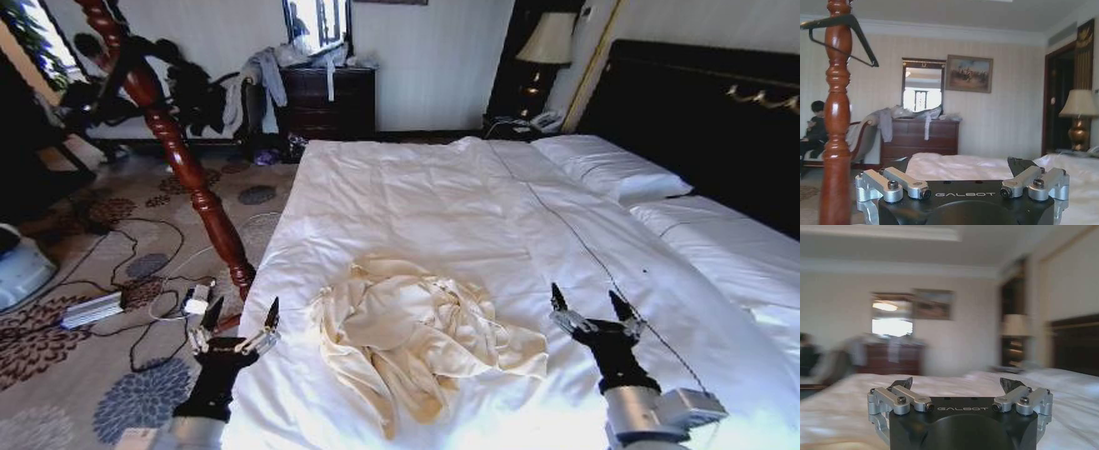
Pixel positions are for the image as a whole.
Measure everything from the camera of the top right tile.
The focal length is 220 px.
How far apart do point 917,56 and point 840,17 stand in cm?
321.9

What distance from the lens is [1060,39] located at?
11.483 feet

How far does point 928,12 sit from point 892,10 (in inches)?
22.34

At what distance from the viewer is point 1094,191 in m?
1.05

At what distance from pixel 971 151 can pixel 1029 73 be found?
1732 millimetres

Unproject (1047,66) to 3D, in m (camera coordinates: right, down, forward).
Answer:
(1.714, -0.801, 3.822)

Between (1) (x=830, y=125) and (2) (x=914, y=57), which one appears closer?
(1) (x=830, y=125)

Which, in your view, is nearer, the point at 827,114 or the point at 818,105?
the point at 827,114

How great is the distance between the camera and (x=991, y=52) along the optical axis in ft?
12.72

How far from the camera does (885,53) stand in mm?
3708

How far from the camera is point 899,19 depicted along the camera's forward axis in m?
3.59

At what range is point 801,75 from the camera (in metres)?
3.59

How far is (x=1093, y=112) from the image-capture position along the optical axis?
8.105 feet

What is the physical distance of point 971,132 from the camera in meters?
3.83

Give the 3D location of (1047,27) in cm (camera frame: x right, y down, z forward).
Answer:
(166.2, -143.6, 367.4)

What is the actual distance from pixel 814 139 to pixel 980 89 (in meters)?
2.74

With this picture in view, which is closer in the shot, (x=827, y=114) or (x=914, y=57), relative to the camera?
(x=827, y=114)
